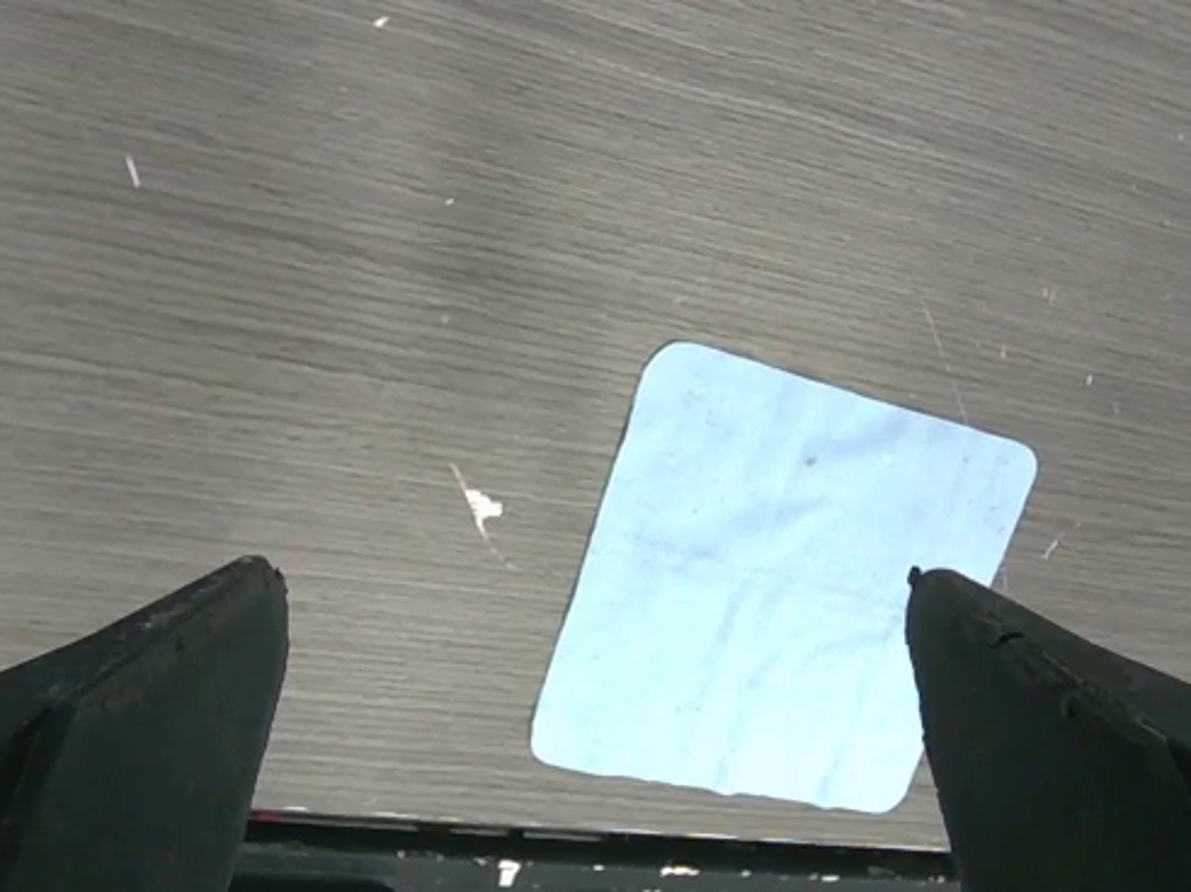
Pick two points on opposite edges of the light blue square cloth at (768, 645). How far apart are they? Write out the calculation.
Real size ≈ 13.5 cm
Edge pixels: (723, 792), (848, 392)
Size in pixels = √((848 - 723)² + (792 - 392)²) = 419 px
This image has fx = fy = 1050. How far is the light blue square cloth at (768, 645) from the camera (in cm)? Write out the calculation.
Distance from the camera = focal length · real size / size in pixels = 1050 · 13.5 / 419 = 33.8 cm
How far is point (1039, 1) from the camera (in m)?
0.297
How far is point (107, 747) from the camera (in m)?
0.096
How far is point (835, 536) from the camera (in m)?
0.326
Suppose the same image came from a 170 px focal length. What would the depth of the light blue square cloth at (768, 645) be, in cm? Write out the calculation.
Distance from the camera = focal length · real size / size in pixels = 170 · 13.5 / 419 = 5.5 cm
